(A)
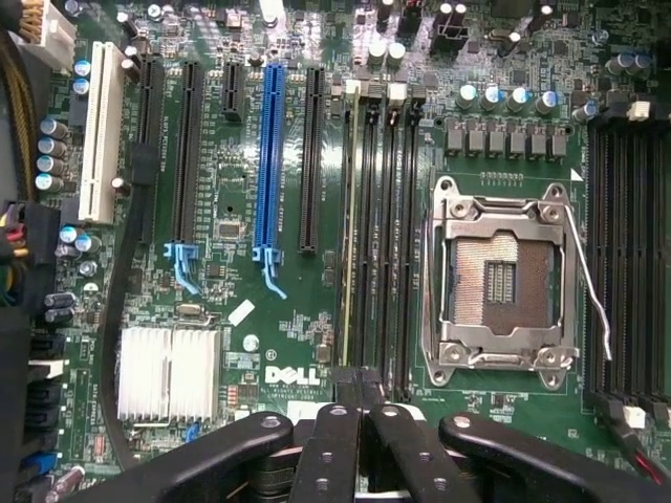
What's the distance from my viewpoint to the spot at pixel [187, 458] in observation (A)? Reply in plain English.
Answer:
As far as I can tell, the spot at pixel [187, 458] in observation (A) is 85 mm from the camera.
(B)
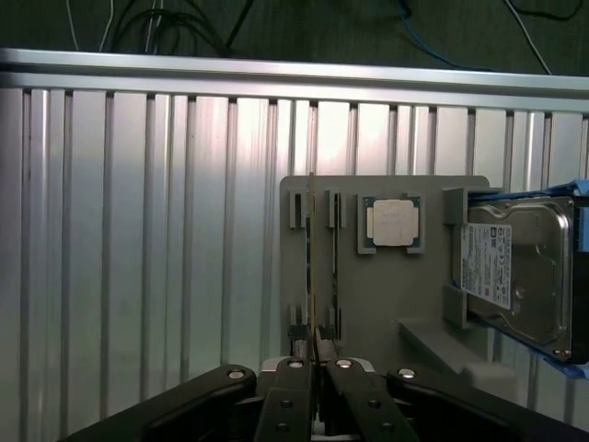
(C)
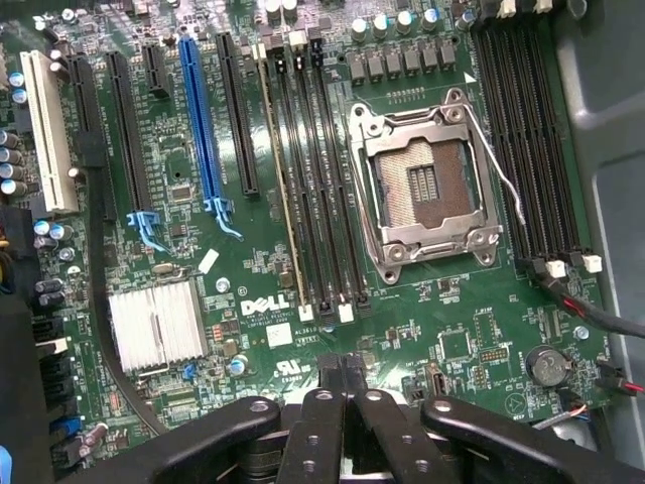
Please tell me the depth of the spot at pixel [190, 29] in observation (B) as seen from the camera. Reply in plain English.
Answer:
The spot at pixel [190, 29] in observation (B) is at a depth of 1180 mm.
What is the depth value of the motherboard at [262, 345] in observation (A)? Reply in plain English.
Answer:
The camera is separated from the motherboard at [262, 345] in observation (A) by 202 mm.
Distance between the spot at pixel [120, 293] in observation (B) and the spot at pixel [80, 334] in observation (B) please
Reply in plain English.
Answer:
The Euclidean distance from the spot at pixel [120, 293] in observation (B) to the spot at pixel [80, 334] in observation (B) measures 58 mm.
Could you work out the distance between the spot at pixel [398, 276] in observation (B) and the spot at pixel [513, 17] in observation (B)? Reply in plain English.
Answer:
Taking depth into account, the spot at pixel [398, 276] in observation (B) and the spot at pixel [513, 17] in observation (B) are 1330 mm apart.
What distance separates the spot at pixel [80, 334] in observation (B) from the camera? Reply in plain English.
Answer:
The camera is separated from the spot at pixel [80, 334] in observation (B) by 357 mm.
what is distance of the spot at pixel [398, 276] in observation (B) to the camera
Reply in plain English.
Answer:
Relative to the camera, the spot at pixel [398, 276] in observation (B) sits at a depth of 356 mm.
